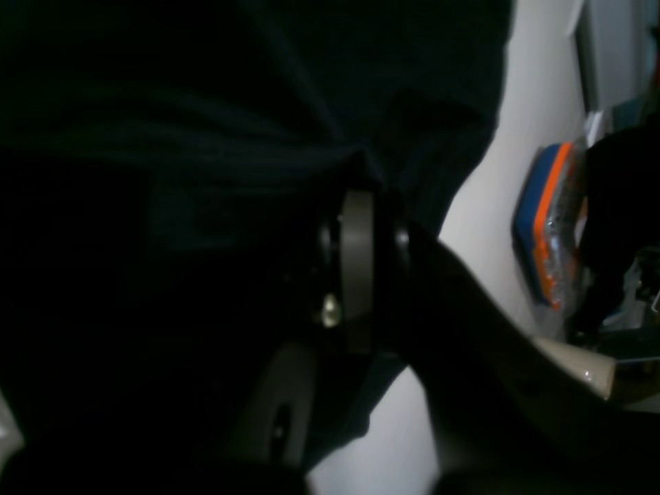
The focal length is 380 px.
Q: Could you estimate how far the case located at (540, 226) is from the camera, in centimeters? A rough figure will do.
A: 31 centimeters
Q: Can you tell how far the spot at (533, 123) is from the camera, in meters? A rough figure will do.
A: 0.33 meters
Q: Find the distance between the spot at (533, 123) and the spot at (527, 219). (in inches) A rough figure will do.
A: 4 inches
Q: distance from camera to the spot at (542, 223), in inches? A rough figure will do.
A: 12 inches
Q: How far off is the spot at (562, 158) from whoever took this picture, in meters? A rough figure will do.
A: 0.33 meters
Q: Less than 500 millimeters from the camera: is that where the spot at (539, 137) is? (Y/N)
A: Y
